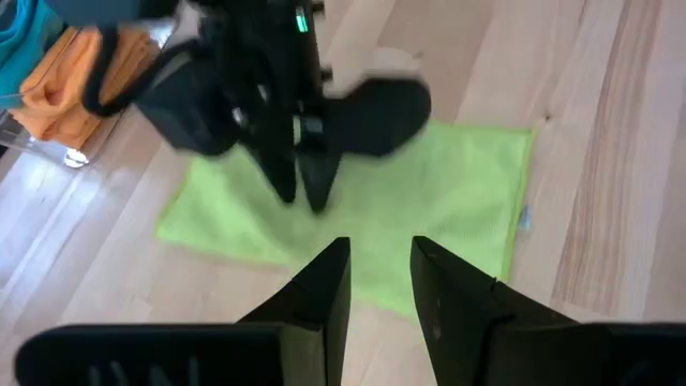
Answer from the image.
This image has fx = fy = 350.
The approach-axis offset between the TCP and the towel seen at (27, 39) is 10.4in.
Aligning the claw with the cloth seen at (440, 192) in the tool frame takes 2.4in right and 1.2in down.
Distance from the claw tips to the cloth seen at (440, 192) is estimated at 6.6in.
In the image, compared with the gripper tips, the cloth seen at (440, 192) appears higher.
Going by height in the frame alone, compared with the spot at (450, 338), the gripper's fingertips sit higher.
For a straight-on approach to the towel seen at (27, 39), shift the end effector 12.5in left and 3.3in up.
